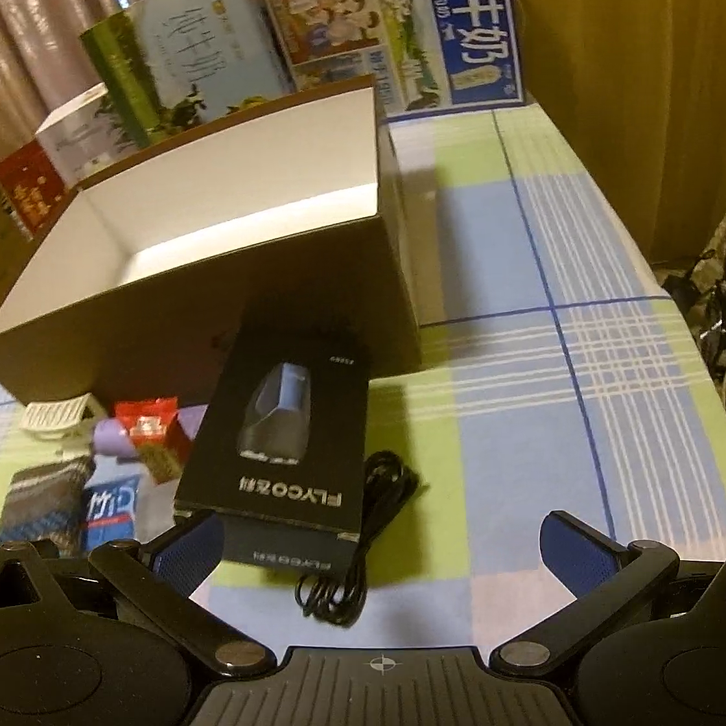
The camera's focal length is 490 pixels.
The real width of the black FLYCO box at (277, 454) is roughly 78 mm.
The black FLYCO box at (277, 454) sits 210 mm from the camera.
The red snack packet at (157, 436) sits 266 mm from the camera.
